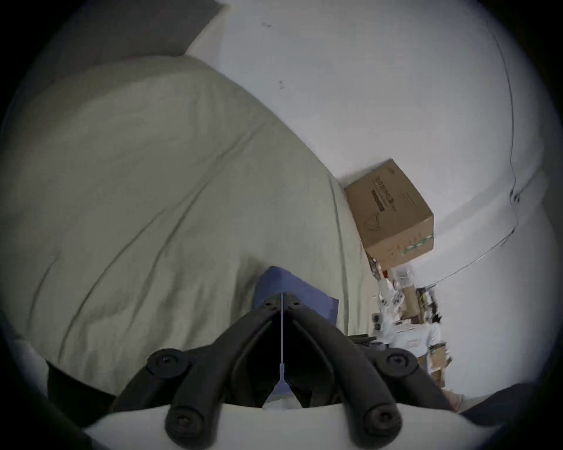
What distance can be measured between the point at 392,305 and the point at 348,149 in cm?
107.8

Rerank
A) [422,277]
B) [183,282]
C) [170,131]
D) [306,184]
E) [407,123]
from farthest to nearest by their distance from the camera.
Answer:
1. [422,277]
2. [407,123]
3. [306,184]
4. [170,131]
5. [183,282]

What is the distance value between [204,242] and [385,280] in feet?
3.614

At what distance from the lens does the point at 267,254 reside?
0.975ft

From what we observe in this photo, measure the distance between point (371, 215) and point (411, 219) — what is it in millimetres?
291

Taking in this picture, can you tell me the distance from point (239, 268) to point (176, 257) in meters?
0.093

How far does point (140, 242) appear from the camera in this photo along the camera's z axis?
14.5 centimetres

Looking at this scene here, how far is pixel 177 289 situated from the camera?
158 millimetres

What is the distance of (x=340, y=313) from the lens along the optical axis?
397 mm

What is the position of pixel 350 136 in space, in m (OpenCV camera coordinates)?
(0.472, -0.618, 0.983)

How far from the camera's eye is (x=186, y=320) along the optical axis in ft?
0.485

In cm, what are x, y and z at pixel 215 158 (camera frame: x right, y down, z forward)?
(-13.2, -13.5, 30.2)

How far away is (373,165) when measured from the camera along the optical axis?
115.5cm

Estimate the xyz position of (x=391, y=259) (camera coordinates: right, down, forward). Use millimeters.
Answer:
(823, 256, 1069)

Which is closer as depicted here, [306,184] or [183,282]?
[183,282]

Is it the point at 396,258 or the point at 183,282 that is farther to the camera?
the point at 396,258

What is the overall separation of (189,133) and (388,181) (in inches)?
49.57

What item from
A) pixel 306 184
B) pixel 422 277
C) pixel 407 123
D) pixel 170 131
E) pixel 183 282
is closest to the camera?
pixel 183 282

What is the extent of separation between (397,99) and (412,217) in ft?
2.594

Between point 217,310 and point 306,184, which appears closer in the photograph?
point 217,310

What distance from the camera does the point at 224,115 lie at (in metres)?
0.402

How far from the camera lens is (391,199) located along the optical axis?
3.188 ft

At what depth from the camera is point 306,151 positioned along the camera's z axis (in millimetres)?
910
